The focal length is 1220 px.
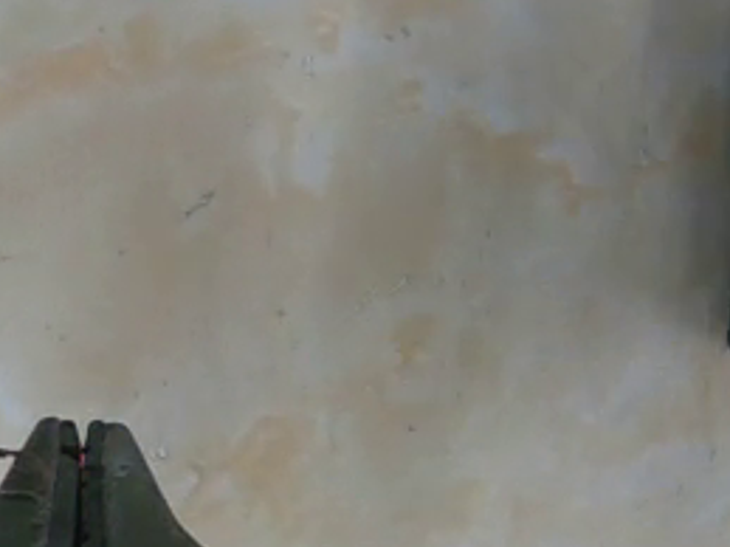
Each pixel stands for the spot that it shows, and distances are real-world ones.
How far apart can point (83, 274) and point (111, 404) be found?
2.9 centimetres

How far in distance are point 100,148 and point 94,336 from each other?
0.125ft

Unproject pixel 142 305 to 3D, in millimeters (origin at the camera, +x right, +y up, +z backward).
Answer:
(-46, -7, -248)

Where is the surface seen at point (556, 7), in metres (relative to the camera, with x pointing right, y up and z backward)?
(0.044, 0.064, -0.314)

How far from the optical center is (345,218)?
281 mm

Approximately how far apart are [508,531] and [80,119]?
0.561 ft

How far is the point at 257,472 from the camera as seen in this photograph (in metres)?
0.277

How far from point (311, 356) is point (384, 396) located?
2.6 cm

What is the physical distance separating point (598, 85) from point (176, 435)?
14.5cm

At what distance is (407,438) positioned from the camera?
1.006 ft

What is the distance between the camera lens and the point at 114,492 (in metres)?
0.115

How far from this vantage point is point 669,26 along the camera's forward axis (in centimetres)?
34.4

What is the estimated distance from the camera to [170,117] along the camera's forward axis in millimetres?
245

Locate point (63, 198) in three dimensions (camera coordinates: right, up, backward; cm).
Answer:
(-5.9, 1.5, -23.2)

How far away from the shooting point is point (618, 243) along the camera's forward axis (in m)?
0.346

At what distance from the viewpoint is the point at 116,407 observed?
0.248 m

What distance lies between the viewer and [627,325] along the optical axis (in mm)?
354
